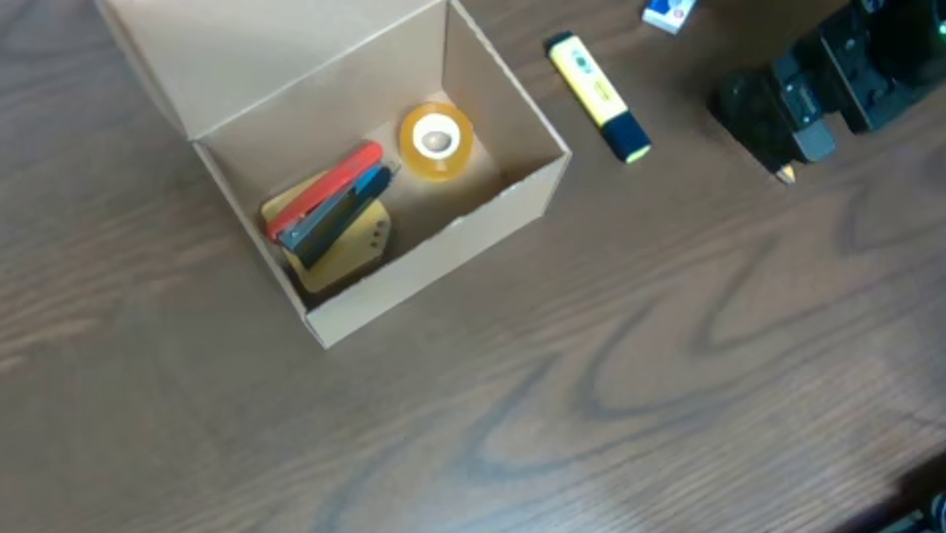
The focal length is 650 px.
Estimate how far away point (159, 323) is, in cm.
47.7
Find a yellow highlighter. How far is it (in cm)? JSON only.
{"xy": [565, 46], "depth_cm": 49.9}
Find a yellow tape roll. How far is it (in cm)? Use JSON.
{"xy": [436, 132], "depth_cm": 48.8}
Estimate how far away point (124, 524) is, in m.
0.451
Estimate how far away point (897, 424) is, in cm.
45.8
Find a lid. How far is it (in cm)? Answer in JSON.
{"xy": [219, 46], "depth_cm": 41.5}
